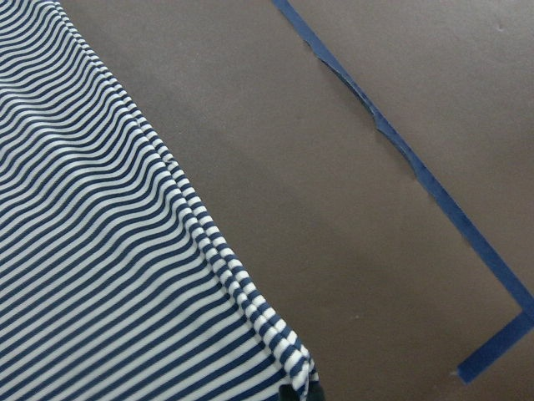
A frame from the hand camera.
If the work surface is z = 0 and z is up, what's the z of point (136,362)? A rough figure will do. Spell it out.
three centimetres
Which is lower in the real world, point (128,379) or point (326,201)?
point (326,201)
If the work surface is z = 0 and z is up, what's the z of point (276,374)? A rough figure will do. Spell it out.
five centimetres
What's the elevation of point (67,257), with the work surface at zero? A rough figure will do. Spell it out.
two centimetres
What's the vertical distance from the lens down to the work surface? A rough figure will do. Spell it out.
twenty-three centimetres
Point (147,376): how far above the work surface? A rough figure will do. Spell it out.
four centimetres
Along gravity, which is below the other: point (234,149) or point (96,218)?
point (234,149)
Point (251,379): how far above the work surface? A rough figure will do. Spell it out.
five centimetres
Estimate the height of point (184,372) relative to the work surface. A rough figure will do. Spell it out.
four centimetres
